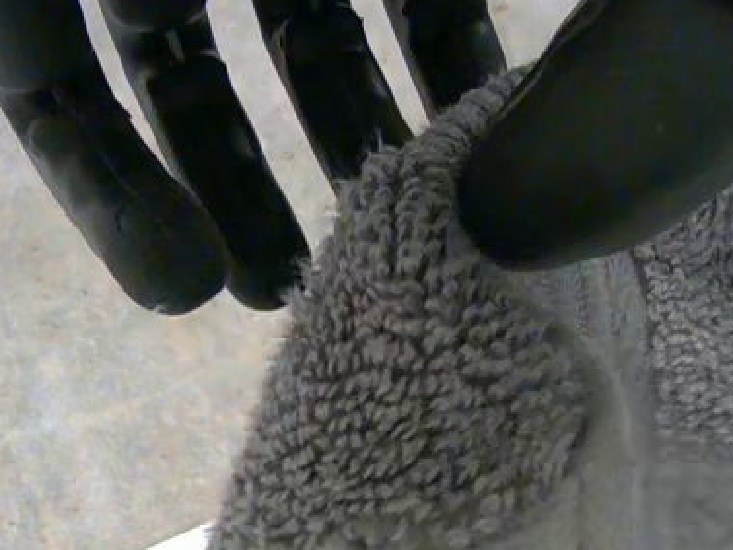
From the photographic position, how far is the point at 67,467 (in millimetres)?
625

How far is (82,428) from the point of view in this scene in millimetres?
627

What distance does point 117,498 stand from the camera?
24.94 inches

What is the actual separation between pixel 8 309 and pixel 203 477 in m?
0.21

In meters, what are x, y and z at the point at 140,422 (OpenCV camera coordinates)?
(-0.187, 0.123, 0.635)

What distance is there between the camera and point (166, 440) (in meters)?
0.64

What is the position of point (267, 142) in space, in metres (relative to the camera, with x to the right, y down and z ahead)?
(-0.082, -0.109, 0.643)

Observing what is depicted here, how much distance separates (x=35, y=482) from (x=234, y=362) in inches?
7.37

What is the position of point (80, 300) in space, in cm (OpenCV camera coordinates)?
(-23.1, 2.1, 62.2)

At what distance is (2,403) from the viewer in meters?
0.61

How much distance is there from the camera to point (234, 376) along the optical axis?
0.65 m

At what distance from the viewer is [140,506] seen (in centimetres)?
63.7

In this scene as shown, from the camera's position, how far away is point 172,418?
63.9 centimetres

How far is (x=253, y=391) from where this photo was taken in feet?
2.14

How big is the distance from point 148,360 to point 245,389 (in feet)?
0.27
